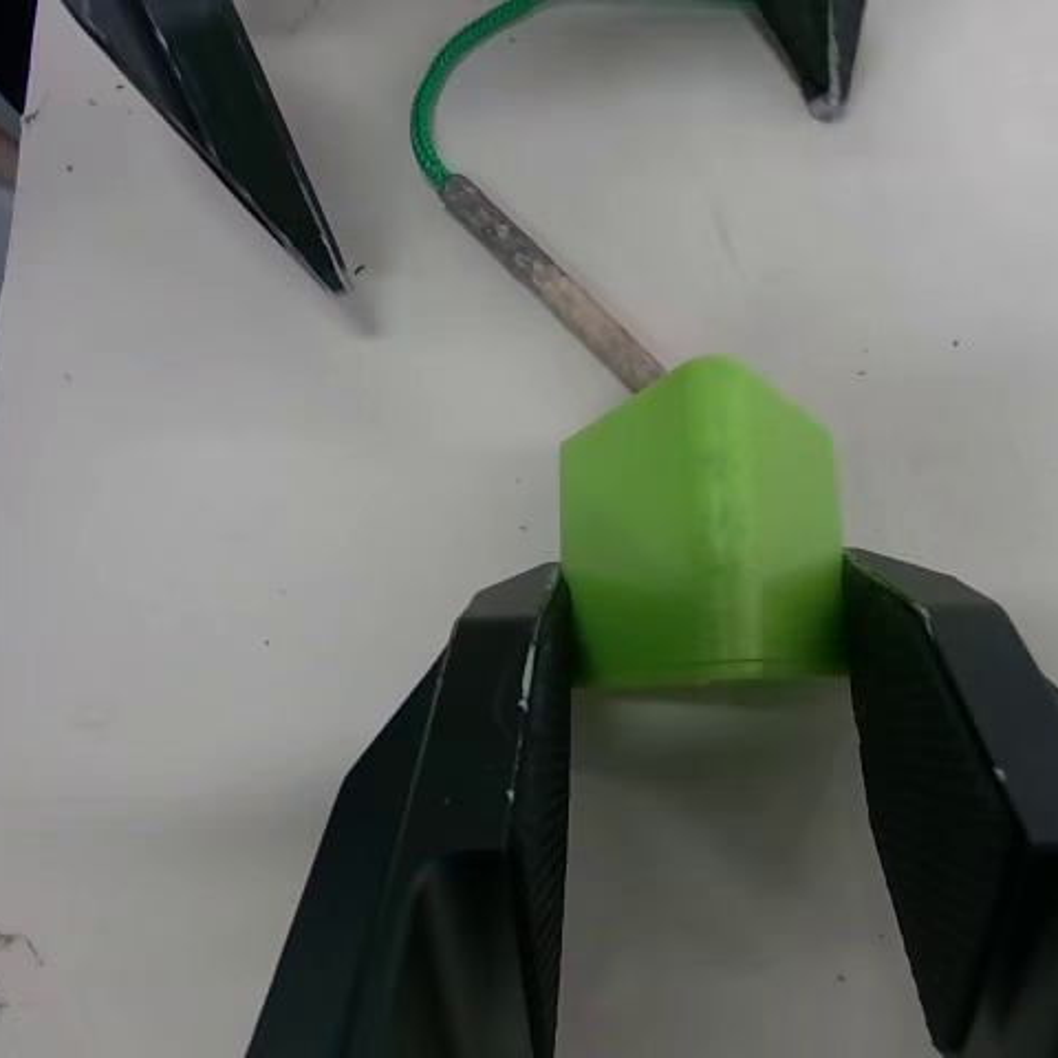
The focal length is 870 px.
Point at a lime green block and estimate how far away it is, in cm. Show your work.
Position in the image: (697, 530)
Edge pixels: (687, 363), (711, 682)
Apparent size = √((711 − 687)² + (682 − 363)²) = 320 px
Actual size ≈ 2.9 cm
Distance from the camera = focal length × actual size / apparent size = 870 × 2.9 / 320 = 7.9 cm
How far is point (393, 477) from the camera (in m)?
0.110
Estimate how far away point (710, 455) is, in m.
0.078
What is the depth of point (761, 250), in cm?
11.8
